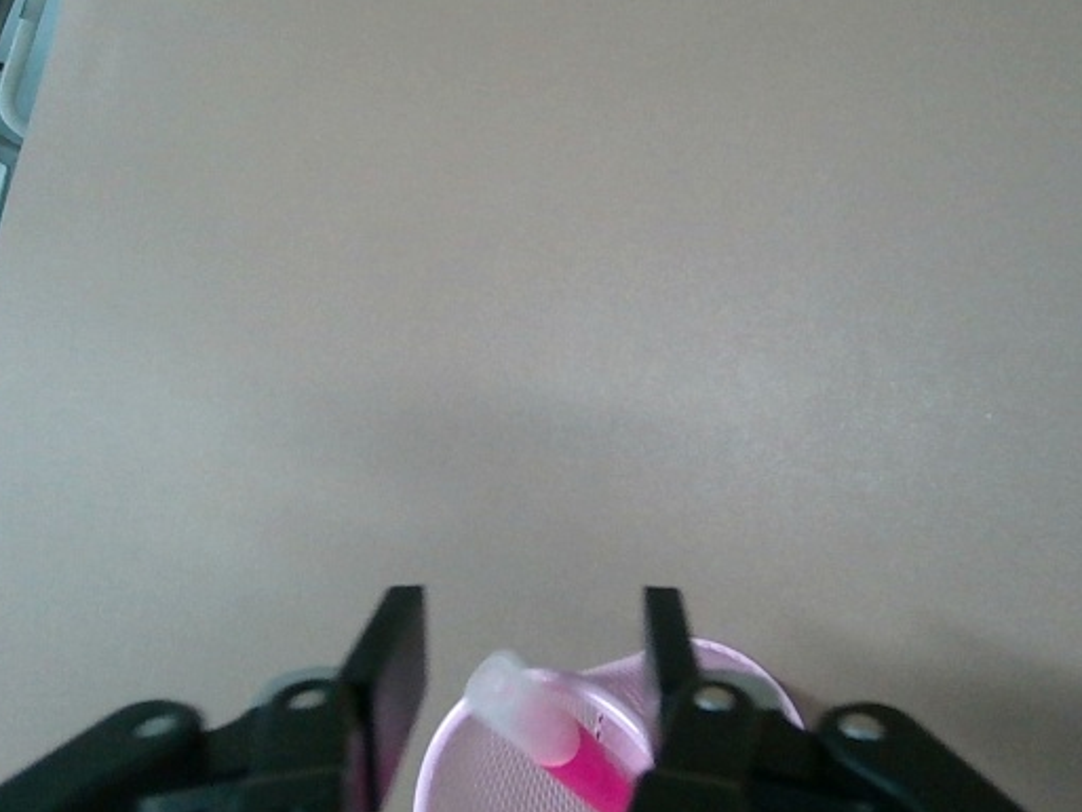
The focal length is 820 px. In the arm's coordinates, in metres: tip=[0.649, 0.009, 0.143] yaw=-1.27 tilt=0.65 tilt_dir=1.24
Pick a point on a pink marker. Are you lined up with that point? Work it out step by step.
Pink marker: at (551, 739)
Going straight down, the gripper lands at: (769, 628)
Error right in the image ≈ -0.028 m
Error up in the image ≈ -0.023 m
Image right, in the arm's axes = (cos(yaw), sin(yaw)) = (cos(-1.27), sin(-1.27)) = (0.296, -0.955)
Image up, in the arm's axes = (-sin(yaw), cos(yaw)) = (0.955, 0.296)
Move = error right × image right + error up × image up = -0.028 × (0.296, -0.955) + (-0.023) × (0.955, 0.296) = (-0.030, 0.020) m
Goal = tip + move = (0.649, 0.009) + (-0.030, 0.020) = (0.619, 0.029) m
Distance to move = √((-0.030)² + 0.020²) = 0.036 m
Lined up (within 0.02 m)? 0.036 ≥ 0.02, so no
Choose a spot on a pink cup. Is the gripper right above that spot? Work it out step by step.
Pink cup: at (456, 789)
Going straight down, the gripper lands at: (769, 628)
Error right in the image ≈ -0.076 m
Error up in the image ≈ -0.043 m
Image right, in the arm's axes = (cos(yaw), sin(yaw)) = (cos(-1.27), sin(-1.27)) = (0.296, -0.955)
Image up, in the arm's axes = (-sin(yaw), cos(yaw)) = (0.955, 0.296)
Move = error right × image right + error up × image up = -0.076 × (0.296, -0.955) + (-0.043) × (0.955, 0.296) = (-0.064, 0.060) m
Goal = tip + move = (0.649, 0.009) + (-0.064, 0.060) = (0.585, 0.069) m
Distance to move = √((-0.064)² + 0.060²) = 0.088 m
Lined up (within 0.02 m)? 0.088 ≥ 0.02, so no
